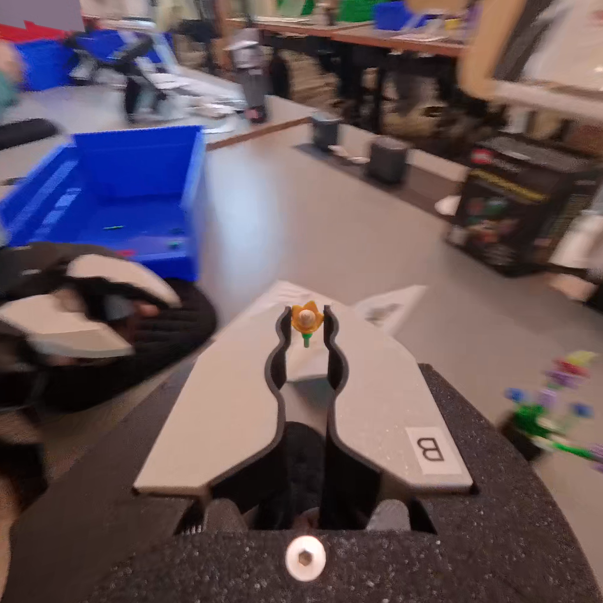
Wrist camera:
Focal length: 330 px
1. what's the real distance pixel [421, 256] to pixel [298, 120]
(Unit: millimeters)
about 590mm
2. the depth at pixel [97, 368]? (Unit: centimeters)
about 32cm
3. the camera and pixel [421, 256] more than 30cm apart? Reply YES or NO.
YES
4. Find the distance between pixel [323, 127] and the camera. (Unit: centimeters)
about 70cm
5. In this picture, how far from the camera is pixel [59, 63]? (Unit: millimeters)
about 1205mm
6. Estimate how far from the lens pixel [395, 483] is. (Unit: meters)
about 0.06m
